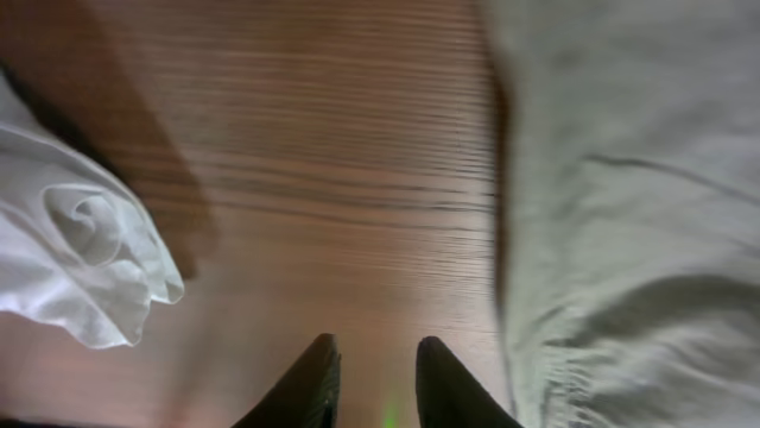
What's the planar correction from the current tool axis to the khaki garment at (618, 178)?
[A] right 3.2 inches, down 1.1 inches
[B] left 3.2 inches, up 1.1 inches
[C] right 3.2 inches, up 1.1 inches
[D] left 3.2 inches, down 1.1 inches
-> [C]
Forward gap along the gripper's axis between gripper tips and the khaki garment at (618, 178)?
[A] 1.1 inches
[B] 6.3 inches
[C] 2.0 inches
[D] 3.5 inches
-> [C]
